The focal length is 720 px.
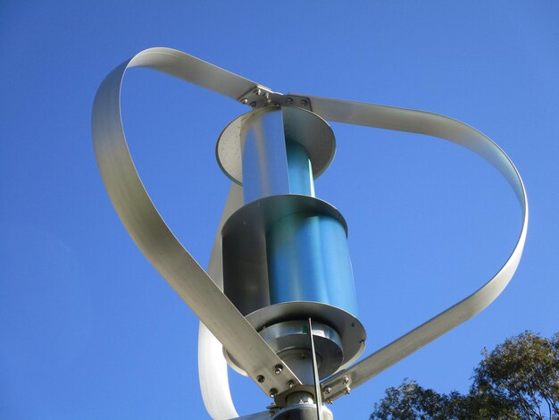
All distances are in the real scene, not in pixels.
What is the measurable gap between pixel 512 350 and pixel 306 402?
17.1m

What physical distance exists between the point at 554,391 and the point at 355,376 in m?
16.1

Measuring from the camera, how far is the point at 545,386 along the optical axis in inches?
757

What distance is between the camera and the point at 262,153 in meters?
6.18

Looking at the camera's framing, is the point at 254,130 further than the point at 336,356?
Yes

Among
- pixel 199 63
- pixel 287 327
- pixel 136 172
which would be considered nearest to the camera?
pixel 136 172

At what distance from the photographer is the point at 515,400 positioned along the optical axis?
1919cm

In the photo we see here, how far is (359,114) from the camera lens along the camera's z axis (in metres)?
6.91

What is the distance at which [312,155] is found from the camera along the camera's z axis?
268 inches

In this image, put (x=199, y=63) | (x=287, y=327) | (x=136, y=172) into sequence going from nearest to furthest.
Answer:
1. (x=136, y=172)
2. (x=287, y=327)
3. (x=199, y=63)

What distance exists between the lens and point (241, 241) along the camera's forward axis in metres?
5.80

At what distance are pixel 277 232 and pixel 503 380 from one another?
16159 mm

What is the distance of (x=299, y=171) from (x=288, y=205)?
81 cm

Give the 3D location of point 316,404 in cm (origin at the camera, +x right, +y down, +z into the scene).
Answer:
(23, 120, 449)

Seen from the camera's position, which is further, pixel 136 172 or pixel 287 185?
pixel 287 185

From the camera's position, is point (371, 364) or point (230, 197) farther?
point (230, 197)

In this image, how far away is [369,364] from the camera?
483cm

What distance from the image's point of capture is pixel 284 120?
6.66 m

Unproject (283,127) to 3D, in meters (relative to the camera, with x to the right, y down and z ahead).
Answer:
(0.04, -0.74, 6.53)

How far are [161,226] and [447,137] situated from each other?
338 cm

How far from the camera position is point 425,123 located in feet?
22.0

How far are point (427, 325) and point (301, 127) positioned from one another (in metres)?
2.43

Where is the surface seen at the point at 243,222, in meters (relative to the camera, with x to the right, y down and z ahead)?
(-0.28, 0.10, 5.68)
